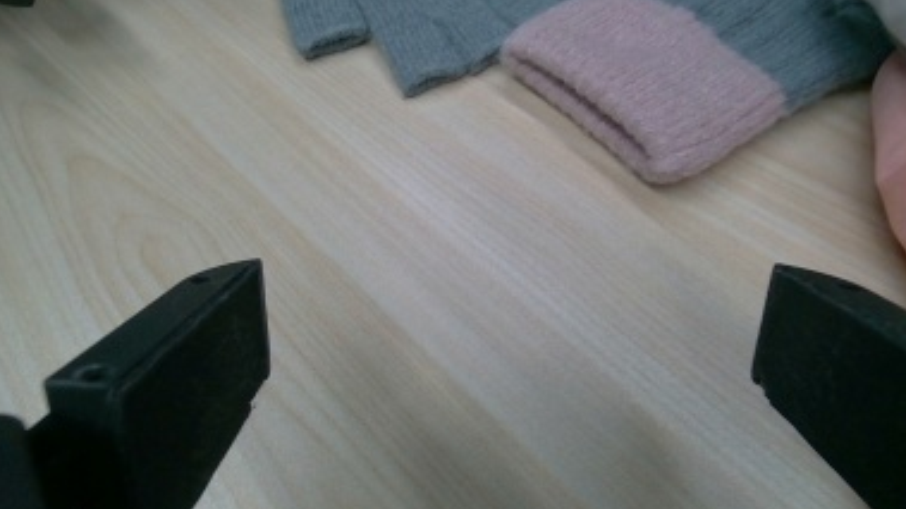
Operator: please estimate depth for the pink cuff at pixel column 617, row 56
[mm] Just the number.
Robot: 164
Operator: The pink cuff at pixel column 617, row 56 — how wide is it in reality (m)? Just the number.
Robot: 0.077
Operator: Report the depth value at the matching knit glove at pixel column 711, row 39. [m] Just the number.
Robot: 0.170
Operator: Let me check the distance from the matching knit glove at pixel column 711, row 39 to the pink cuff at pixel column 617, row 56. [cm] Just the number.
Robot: 3.4
